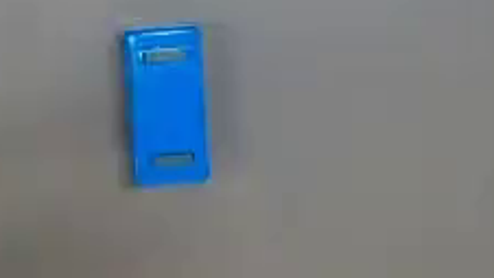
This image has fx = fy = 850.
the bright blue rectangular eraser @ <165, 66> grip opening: 5.1 cm.
